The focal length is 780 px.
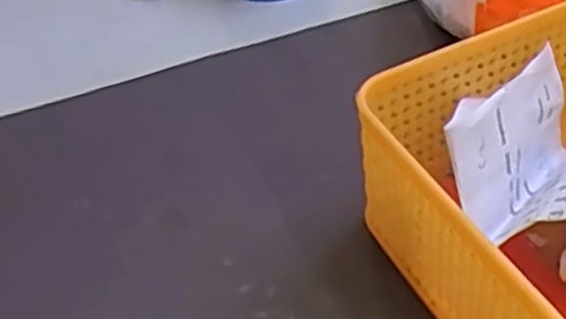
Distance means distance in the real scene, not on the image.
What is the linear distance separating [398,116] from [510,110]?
40 mm

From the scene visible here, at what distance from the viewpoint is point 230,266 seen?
0.954 ft

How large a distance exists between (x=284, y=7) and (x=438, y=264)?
0.741 ft

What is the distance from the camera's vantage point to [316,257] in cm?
28.8

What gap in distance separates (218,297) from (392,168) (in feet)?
0.27

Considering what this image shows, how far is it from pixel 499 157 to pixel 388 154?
44 mm

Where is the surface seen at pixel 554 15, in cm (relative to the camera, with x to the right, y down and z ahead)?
(10.0, -5.4, 27.9)

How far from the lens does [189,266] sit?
0.958 ft

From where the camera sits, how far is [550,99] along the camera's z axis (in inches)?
11.00

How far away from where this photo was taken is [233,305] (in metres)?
0.28

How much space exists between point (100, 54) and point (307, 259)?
8.56 inches

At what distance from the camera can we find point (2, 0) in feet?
1.50

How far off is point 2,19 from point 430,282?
1.020ft

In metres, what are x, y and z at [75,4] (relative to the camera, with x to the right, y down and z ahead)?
(-0.110, -0.084, 0.448)

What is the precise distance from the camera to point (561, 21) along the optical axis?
283 millimetres

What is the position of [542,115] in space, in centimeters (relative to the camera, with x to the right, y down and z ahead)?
(9.5, -1.6, 27.8)

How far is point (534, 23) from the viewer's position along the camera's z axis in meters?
0.28

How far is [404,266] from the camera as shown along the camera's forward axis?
26.7 centimetres
